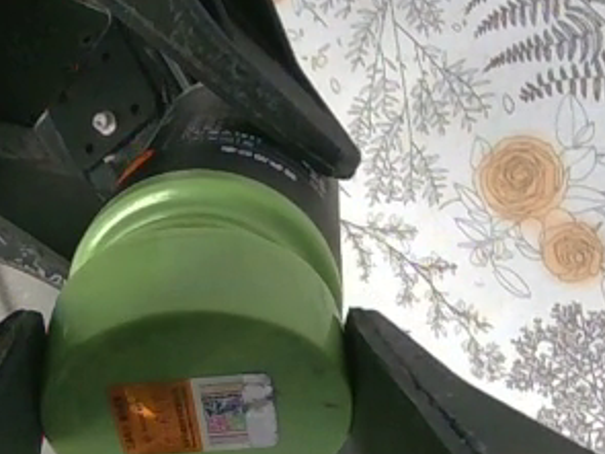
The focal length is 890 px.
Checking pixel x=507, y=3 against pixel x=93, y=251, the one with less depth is pixel x=93, y=251.
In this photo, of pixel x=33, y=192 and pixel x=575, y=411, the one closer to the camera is pixel x=33, y=192.
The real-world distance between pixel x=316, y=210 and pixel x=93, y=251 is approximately 4.6 centimetres.
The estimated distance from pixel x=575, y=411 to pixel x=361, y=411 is 31.2 centimetres.
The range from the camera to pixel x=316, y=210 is 17.3 centimetres.
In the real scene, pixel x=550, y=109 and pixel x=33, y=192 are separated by 28.8 centimetres, point to point.
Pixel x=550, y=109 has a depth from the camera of 42.7 centimetres.
